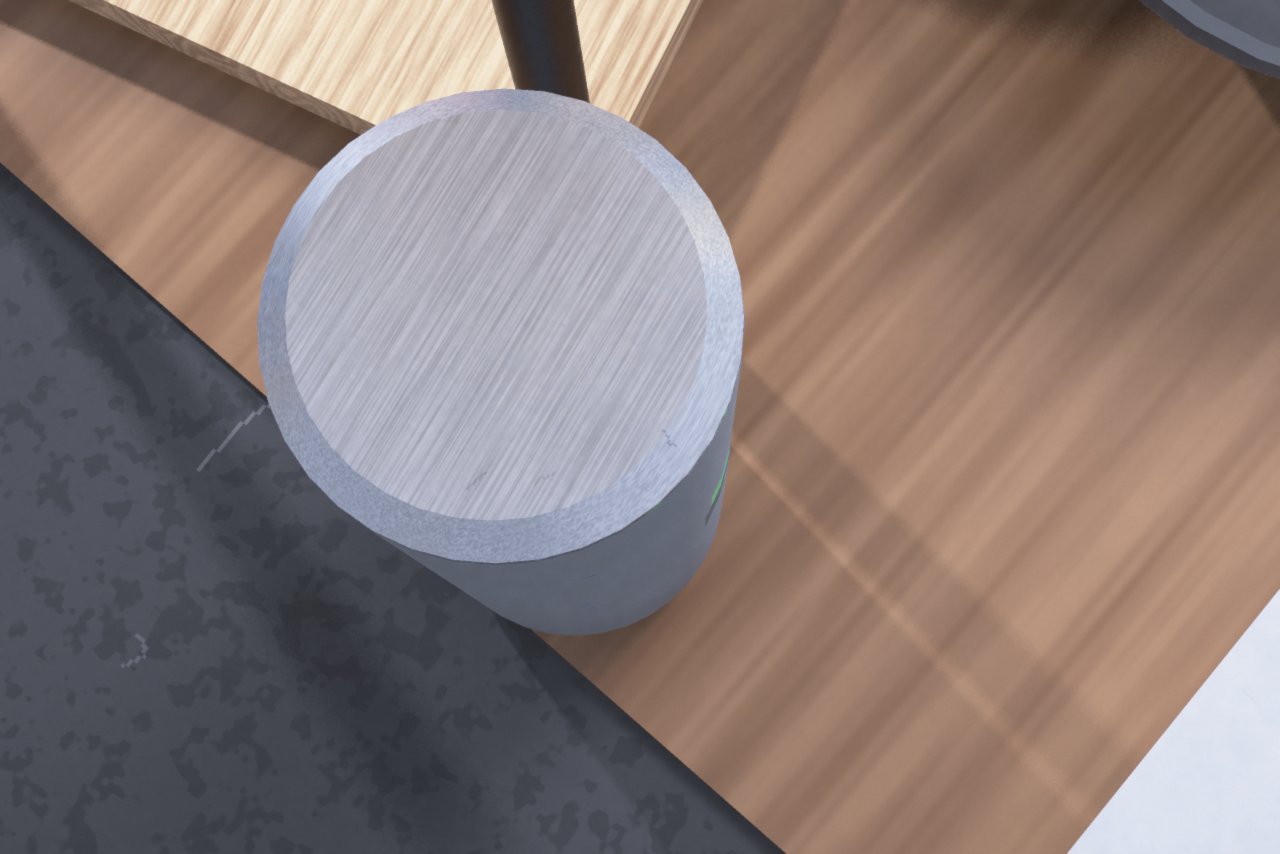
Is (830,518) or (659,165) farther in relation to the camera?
(830,518)

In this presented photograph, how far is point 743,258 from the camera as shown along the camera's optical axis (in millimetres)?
319

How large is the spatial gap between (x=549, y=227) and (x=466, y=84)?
14.1cm

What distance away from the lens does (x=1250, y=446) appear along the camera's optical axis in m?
0.309

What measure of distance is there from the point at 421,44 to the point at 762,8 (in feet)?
0.217

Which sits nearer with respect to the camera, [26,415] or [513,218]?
[513,218]

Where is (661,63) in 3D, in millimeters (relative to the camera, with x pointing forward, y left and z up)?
(317, -4, 68)

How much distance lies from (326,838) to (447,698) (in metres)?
0.033

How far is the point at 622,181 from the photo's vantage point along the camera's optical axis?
18.2 cm

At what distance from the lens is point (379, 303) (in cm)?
18.0

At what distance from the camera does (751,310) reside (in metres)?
0.317

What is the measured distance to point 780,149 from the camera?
1.057ft

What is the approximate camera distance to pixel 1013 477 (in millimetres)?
310

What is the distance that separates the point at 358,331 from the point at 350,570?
139 mm

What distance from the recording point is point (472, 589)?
0.225 metres

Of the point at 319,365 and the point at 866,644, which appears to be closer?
the point at 319,365

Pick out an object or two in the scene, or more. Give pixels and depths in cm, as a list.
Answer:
- can (513, 353): 17.9 cm

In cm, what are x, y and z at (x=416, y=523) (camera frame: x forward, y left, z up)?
(17.7, 2.3, -1.0)
